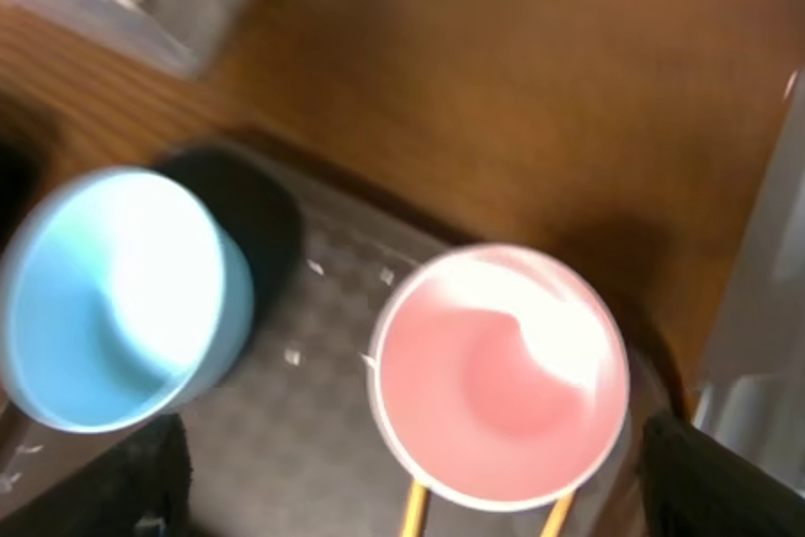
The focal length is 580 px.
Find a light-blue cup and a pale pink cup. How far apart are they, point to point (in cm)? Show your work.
Light-blue cup: pixel (123, 299), depth ≈ 30.8 cm
Pale pink cup: pixel (457, 329), depth ≈ 20.2 cm
Offset across the image ≈ 17.2 cm
Depth offset = 30.8 - 20.2 = 10.6 cm
Total distance = √(offset across the image² + depth offset²) = √(17.2² + 10.6²) = 20.2 cm
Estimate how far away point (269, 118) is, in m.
0.321
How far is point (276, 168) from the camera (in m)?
0.301
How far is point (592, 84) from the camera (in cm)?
27.6
